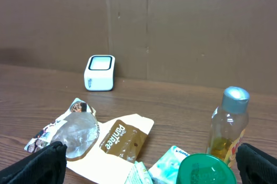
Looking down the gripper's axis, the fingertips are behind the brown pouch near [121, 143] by 15.0cm.
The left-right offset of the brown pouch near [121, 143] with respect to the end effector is 5.9cm to the left.
